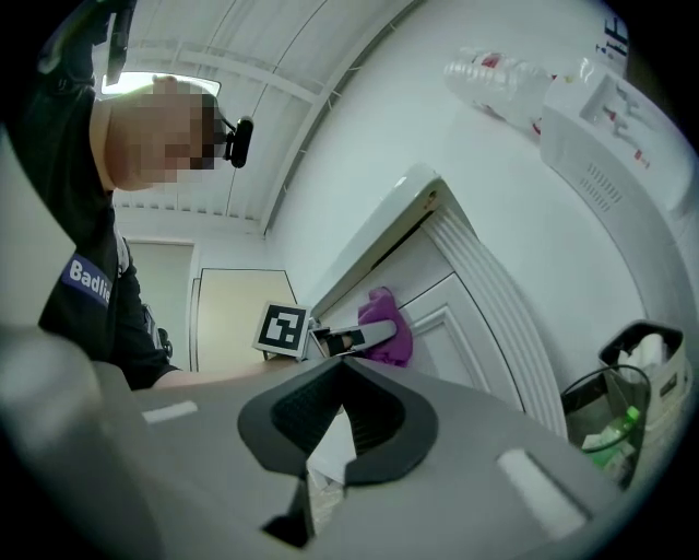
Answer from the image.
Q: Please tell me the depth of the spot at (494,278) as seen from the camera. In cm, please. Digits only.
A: 17.1
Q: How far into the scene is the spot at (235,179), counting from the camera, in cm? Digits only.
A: 169.1
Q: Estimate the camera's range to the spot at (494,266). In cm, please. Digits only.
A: 17.2
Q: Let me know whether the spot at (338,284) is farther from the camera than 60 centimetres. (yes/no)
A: no
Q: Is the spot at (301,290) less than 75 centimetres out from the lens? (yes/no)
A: no
